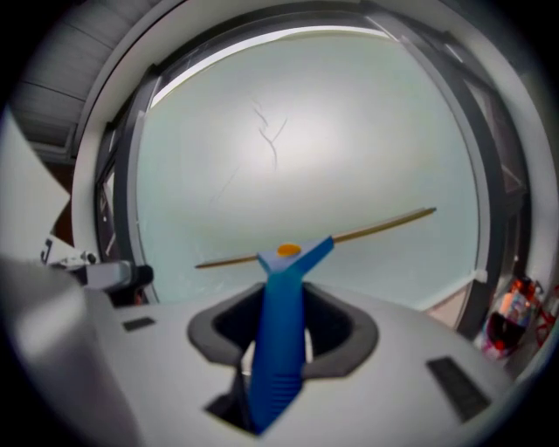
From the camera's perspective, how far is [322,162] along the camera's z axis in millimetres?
319

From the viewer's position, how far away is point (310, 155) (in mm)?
324

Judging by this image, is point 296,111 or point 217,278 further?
point 217,278

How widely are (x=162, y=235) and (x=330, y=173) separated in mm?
679

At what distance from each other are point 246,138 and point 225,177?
5.39 inches

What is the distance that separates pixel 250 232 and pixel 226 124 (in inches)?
14.70

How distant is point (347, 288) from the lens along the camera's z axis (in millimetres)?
323

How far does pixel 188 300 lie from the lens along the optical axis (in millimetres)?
443

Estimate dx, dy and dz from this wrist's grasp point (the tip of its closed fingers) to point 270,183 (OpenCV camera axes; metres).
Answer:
(-0.027, -0.153, 0.241)

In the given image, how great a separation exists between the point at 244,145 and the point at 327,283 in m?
0.466

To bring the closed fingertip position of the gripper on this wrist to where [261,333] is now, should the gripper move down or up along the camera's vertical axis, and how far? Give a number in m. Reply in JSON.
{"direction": "down", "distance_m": 0.027}

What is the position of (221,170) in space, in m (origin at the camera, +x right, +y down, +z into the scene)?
(-0.193, -0.157, 0.374)

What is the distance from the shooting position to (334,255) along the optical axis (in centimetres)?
32.6

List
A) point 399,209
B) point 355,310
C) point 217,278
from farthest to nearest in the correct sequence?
point 217,278
point 399,209
point 355,310

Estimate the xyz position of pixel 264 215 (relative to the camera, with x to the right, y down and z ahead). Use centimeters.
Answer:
(-5.1, -1.5, 35.5)

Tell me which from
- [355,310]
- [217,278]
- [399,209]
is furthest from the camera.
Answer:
[217,278]

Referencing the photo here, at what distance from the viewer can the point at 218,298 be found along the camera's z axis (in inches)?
15.85

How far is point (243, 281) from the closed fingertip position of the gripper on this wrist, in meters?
0.327

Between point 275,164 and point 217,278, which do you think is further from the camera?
point 217,278

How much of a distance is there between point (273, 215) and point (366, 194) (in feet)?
0.823

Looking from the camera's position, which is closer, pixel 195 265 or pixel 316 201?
pixel 316 201

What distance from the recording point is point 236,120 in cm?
35.8

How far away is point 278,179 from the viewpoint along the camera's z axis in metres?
0.343

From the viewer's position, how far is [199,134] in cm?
38.8

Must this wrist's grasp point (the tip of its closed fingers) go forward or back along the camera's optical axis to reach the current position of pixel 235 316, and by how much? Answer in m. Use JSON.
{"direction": "back", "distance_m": 0.043}

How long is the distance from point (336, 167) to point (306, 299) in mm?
325

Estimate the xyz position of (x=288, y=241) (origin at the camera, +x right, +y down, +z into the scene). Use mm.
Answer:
(15, 56, 346)
